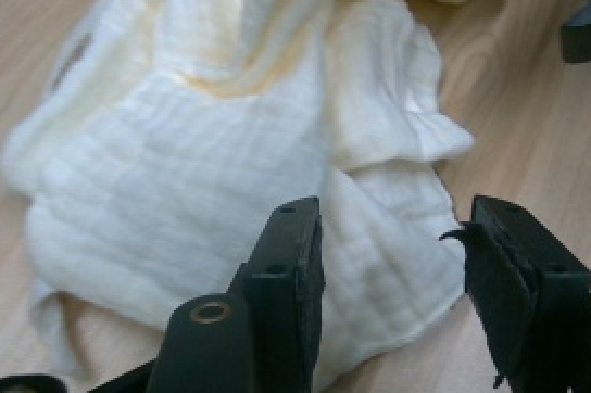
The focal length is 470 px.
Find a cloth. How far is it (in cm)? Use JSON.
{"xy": [229, 168], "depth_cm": 12.7}
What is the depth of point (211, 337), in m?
0.068
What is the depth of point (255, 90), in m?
0.145
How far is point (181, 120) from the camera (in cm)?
13.3
